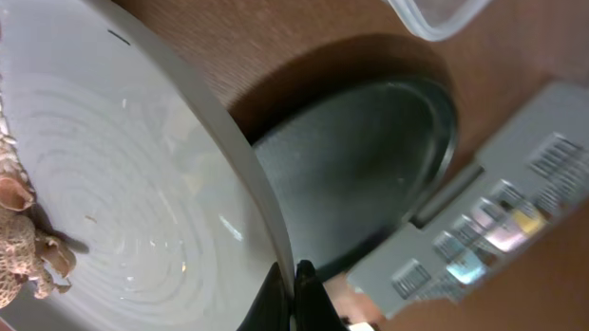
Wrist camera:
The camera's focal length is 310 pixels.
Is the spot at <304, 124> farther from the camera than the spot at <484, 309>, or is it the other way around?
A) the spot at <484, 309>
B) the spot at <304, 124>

A

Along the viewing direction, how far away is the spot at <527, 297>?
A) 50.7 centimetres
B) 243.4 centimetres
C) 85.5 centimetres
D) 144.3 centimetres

C

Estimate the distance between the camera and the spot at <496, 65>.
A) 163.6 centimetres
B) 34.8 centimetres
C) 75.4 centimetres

B

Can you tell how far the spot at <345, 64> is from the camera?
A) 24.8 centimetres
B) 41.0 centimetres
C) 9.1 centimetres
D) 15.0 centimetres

A

